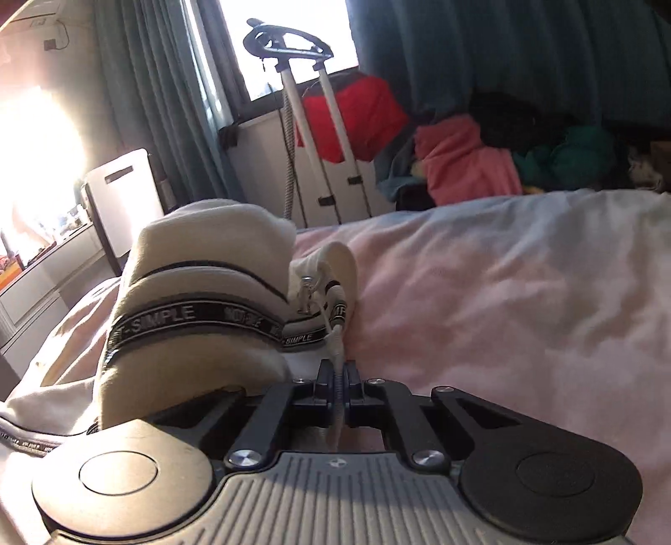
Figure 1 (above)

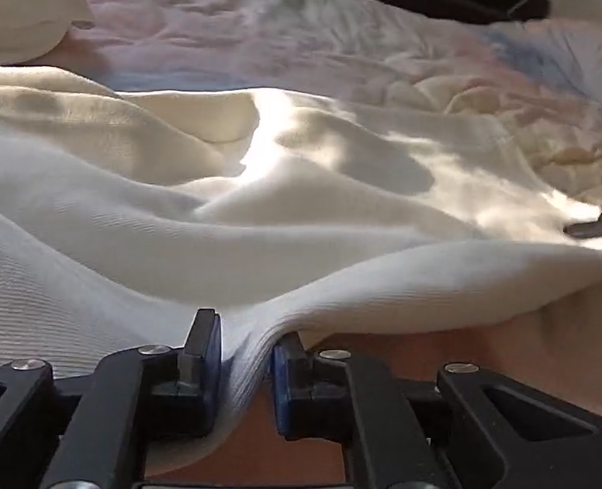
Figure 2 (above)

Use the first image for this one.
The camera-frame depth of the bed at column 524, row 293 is sixteen centimetres.
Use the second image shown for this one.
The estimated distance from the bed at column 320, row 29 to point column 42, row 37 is thirty-one centimetres.
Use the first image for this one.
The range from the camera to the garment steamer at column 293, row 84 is sixty-six centimetres.
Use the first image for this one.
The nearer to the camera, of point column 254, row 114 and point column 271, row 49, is point column 271, row 49.
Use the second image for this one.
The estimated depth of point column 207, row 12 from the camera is fifty-two centimetres.
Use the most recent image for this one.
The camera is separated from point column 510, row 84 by seventy-one centimetres.
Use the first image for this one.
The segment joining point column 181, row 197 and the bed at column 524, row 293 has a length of one hundred fifty-eight centimetres.
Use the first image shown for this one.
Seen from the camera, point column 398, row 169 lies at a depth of ninety-four centimetres.
